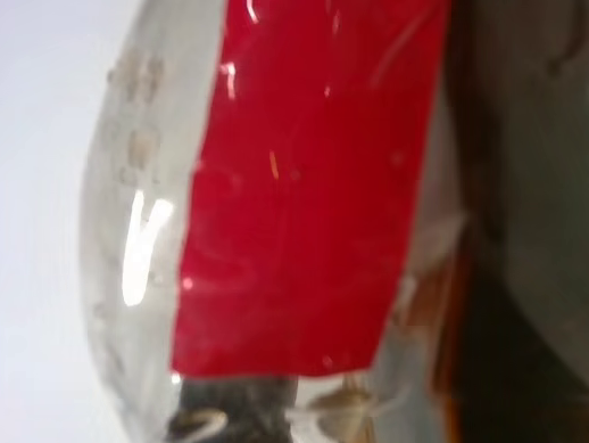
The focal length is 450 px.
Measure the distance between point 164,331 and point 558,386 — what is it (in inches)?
4.54

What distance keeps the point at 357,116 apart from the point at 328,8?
0.097ft

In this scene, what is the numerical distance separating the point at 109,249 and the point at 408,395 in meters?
0.107

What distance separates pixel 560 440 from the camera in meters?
0.091

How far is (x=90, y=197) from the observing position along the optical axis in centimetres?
25.8

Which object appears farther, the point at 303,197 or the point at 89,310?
the point at 89,310

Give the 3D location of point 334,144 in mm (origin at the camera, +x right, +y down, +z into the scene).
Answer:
(10, -18, 107)

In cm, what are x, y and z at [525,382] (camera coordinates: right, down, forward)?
(5.7, 3.9, 10.5)

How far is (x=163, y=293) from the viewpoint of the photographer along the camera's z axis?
0.143 meters

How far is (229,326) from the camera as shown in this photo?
0.088 metres

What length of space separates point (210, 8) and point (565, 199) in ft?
0.427

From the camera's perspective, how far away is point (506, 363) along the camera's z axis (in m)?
0.103

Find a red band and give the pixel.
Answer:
(307, 165)

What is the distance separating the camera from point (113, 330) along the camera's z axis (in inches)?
5.82

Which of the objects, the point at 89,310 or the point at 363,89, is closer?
the point at 363,89

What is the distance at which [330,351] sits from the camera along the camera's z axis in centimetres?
9.1

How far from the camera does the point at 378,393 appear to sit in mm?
98

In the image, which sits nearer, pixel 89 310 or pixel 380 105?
pixel 380 105
